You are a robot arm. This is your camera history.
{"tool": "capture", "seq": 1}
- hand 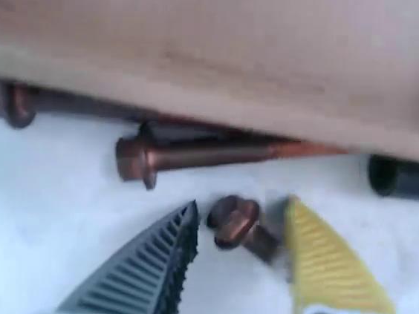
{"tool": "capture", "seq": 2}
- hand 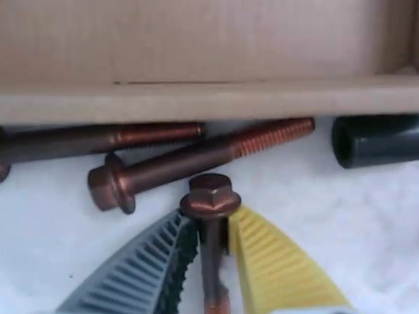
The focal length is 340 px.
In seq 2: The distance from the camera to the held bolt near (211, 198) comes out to 0.11 m.
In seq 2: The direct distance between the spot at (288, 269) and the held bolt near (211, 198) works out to 0.03 m.
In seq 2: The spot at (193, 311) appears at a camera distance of 0.13 m.
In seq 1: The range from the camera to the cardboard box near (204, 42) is 0.10 m.
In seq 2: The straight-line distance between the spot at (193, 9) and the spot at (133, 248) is 0.07 m.
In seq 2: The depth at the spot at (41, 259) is 0.12 m.
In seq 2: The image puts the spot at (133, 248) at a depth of 0.10 m.
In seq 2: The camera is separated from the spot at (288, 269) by 0.09 m.
